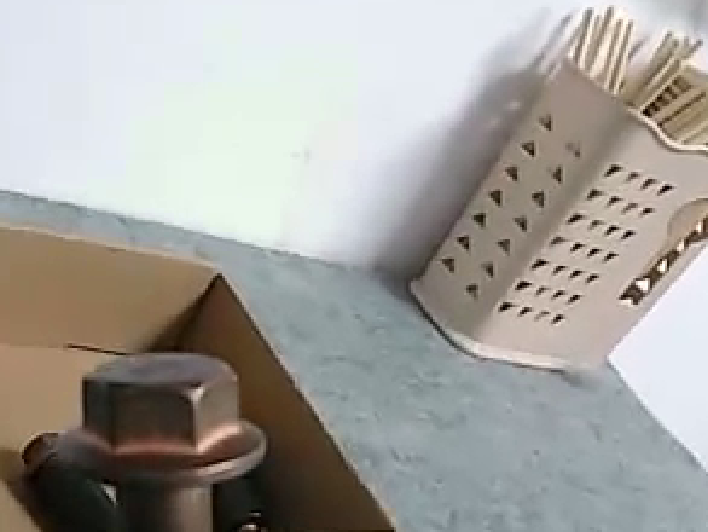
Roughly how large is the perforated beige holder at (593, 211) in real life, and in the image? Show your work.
Actual span ≈ 14.7 cm
Edge pixels: (505, 358), (657, 128)
Span in the image = √((657 - 505)² + (358 - 128)²) = 276 px
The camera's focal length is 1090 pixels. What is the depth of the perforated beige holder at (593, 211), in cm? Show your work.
Depth = focal length × actual span / span in the image = 1090 × 14.7 / 276 = 58.1 cm
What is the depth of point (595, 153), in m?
0.554
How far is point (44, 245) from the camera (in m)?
0.390
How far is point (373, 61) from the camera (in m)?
0.543
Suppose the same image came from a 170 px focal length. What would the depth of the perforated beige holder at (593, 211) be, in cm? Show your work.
Depth = focal length × actual span / span in the image = 170 × 14.7 / 276 = 9.1 cm
